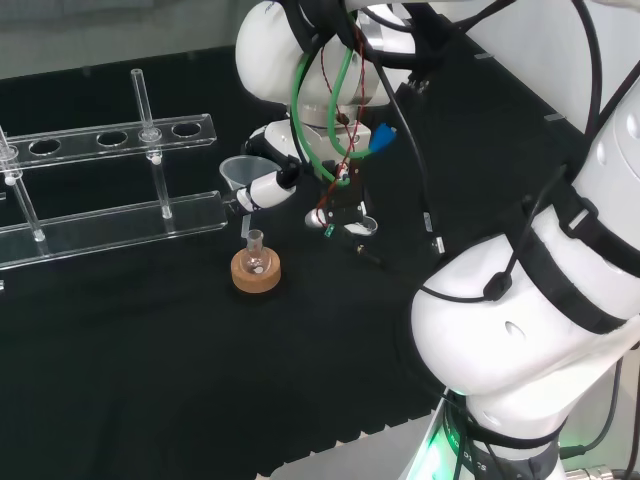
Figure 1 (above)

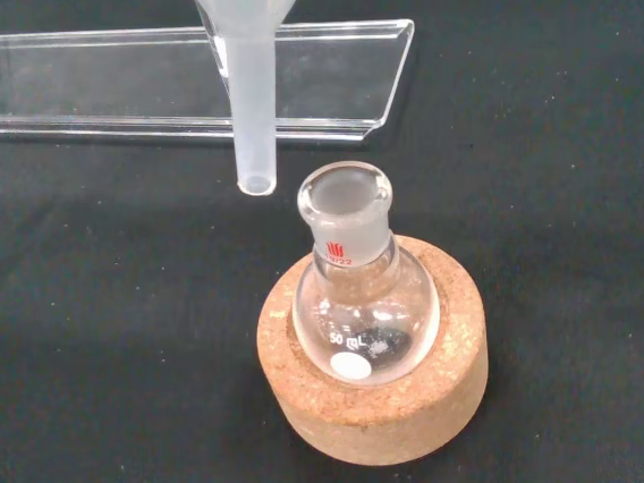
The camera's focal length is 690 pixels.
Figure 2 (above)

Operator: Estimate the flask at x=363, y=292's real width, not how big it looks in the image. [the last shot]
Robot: Somewhere near 4.2 centimetres.
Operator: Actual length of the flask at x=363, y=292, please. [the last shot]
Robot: I'd say 7.0 centimetres.
